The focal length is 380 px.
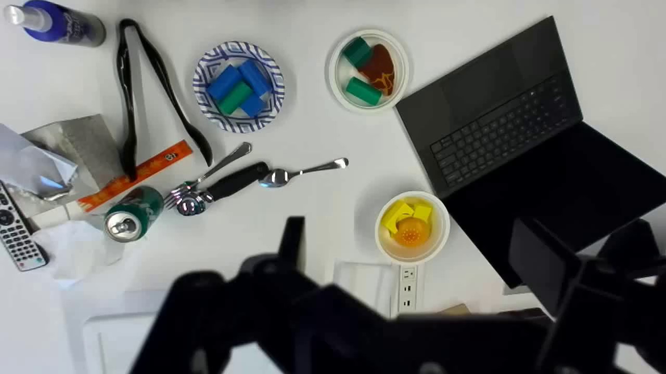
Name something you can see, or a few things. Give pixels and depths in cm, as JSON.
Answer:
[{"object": "fork", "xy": [226, 161], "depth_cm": 70.8}, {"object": "white plate", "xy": [333, 78], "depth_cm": 68.9}, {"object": "ice cream scoop", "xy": [229, 184], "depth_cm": 70.5}, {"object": "silver spoon", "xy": [317, 169], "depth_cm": 74.4}, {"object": "laptop", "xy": [499, 109], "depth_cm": 76.9}, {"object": "white bowl", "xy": [445, 229], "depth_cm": 78.5}]

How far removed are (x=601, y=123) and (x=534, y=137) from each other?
15.9 centimetres

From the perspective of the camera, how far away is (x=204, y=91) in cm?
64.3

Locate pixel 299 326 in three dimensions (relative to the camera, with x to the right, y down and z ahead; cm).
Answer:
(-0.9, 3.4, 9.4)

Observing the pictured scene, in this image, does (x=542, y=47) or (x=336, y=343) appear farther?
(x=542, y=47)

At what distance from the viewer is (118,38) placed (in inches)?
24.50

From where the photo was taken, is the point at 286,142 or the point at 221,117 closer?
the point at 221,117

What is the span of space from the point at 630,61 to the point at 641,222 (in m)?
0.363

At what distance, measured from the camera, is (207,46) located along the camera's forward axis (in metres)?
0.649

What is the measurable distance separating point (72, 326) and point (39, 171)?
406 mm

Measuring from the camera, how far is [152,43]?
2.081 feet

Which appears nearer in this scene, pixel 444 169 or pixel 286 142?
pixel 286 142

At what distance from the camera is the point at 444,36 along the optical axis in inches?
27.99

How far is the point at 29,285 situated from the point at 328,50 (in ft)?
2.351

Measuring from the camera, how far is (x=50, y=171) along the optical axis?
0.535 metres

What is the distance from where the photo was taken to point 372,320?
0.086 meters

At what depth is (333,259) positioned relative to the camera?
2.676 feet

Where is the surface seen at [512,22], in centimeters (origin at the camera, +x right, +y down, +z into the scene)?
(33.5, -31.5, 72.3)
